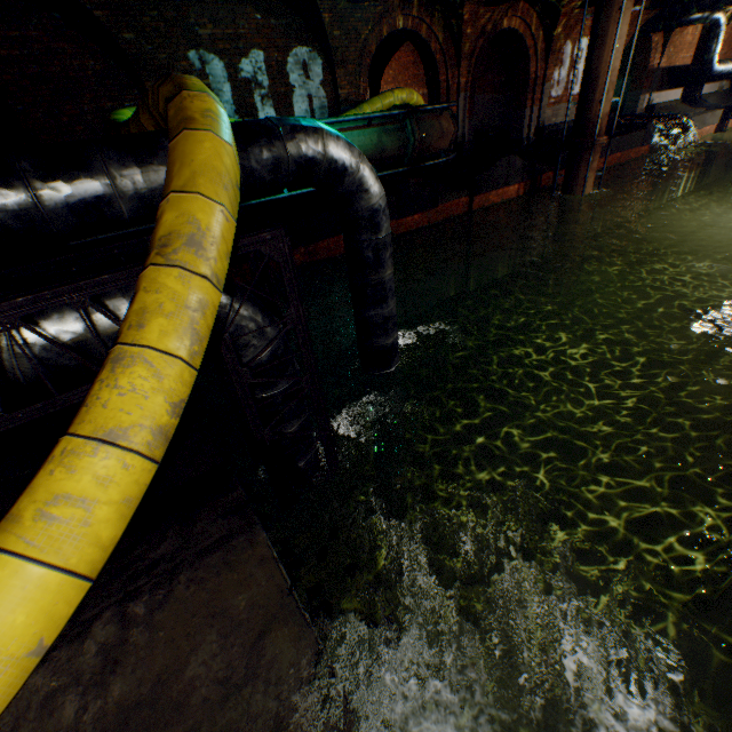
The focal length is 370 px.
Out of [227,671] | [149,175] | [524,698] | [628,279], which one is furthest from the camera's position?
[628,279]

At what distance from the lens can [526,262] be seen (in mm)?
16500

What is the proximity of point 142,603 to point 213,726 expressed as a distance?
611 millimetres

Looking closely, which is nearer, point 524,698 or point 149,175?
point 149,175

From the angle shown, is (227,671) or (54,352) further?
(54,352)

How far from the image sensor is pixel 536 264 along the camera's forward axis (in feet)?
53.8

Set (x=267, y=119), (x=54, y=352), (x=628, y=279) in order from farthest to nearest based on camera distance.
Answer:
(x=628, y=279) → (x=267, y=119) → (x=54, y=352)

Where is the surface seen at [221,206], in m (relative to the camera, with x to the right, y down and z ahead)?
(-0.84, -0.93, 2.14)

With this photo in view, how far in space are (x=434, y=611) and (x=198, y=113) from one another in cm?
739

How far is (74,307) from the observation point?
2.23 m

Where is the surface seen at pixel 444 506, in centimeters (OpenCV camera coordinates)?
(176, 315, 823)

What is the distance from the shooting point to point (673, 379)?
4.79 metres

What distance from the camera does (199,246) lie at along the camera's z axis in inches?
78.8

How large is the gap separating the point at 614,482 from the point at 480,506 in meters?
2.92

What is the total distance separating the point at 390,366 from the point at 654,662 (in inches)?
222

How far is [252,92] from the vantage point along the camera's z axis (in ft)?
31.4

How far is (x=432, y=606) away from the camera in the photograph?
20.8ft

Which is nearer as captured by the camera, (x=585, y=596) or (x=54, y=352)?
(x=54, y=352)

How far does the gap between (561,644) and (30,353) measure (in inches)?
296

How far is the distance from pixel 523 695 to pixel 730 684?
8.62 feet

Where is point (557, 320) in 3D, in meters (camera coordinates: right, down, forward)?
(7.28, -1.72, 13.91)

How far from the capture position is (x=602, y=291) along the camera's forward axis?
50.9 ft

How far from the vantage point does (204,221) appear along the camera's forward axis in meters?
2.05
